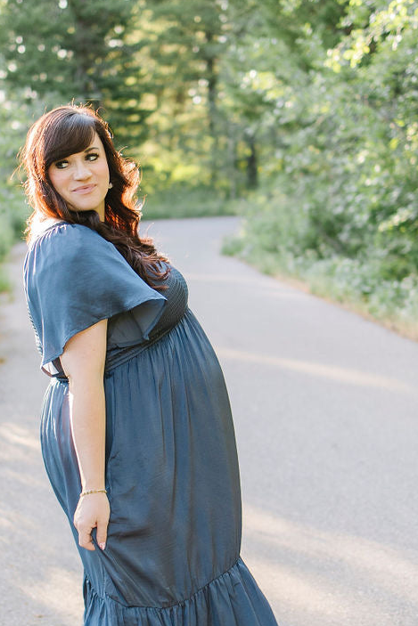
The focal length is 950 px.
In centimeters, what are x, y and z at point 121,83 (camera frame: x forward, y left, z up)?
(3911, 358, 936)

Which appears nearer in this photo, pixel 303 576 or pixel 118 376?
pixel 118 376

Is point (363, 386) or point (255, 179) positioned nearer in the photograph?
point (363, 386)

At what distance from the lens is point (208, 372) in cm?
266

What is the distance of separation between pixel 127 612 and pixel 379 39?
8028 millimetres

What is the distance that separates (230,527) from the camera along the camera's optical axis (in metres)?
2.70

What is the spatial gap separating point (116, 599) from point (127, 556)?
0.15 metres

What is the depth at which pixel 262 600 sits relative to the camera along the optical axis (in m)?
2.75

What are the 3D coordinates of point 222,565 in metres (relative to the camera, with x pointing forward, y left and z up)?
(2.68, -0.04, -0.72)

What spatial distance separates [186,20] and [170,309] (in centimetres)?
4042

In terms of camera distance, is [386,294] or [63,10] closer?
[386,294]

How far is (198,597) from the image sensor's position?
8.64 ft

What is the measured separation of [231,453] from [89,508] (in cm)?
45

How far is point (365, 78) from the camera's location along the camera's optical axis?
11190 mm

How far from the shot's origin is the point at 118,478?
2527 mm

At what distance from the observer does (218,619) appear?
104 inches

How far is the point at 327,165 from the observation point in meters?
14.8

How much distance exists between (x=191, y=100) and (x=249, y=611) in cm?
4538

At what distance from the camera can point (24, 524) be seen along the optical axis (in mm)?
5173

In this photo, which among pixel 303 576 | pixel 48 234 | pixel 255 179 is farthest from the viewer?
pixel 255 179

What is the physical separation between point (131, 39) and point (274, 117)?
32670 mm

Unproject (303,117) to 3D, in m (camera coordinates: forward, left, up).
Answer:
(13.05, -1.26, 2.63)

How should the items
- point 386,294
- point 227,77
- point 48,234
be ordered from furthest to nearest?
point 227,77, point 386,294, point 48,234
